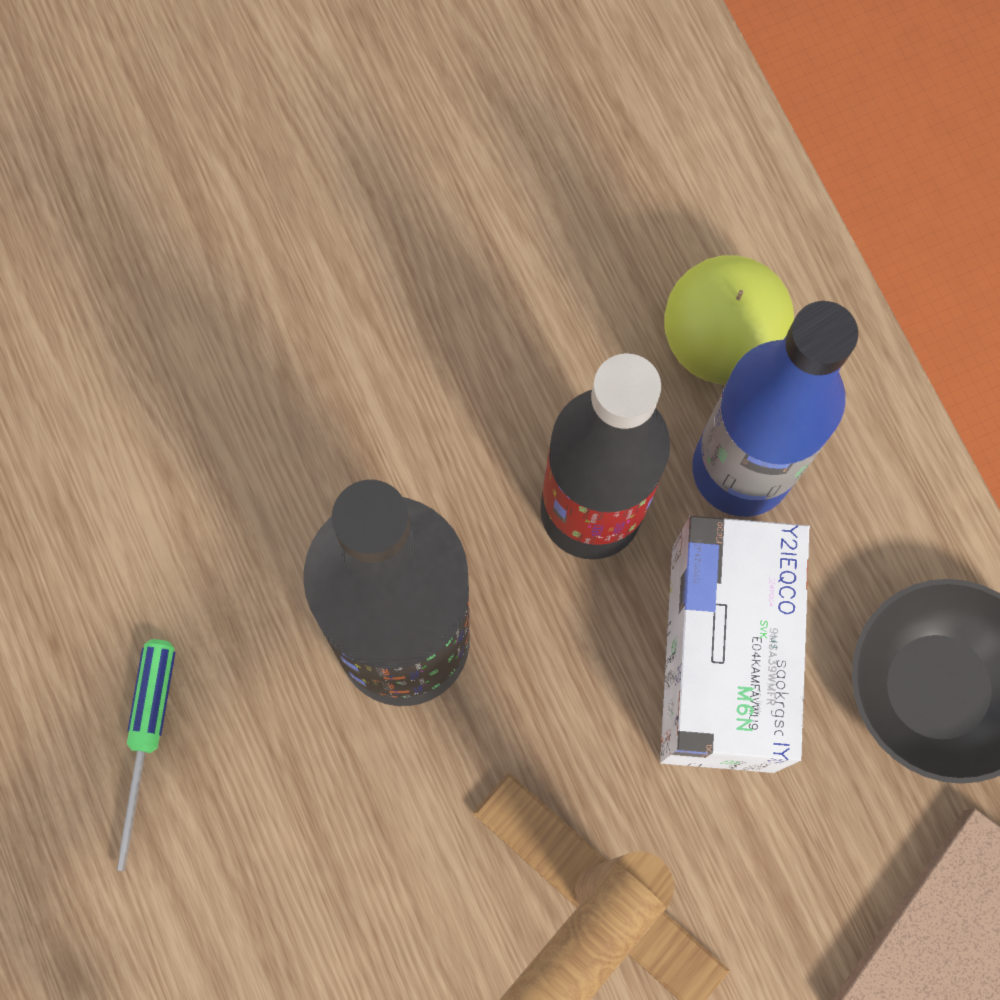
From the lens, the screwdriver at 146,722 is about 89 centimeters away.
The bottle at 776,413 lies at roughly 78 centimeters from the camera.
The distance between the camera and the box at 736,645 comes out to 84 centimeters.
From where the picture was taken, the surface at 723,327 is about 90 centimeters away.
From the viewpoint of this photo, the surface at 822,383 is 75 centimeters away.
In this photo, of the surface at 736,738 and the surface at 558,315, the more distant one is the surface at 558,315.
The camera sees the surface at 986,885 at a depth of 87 centimeters.
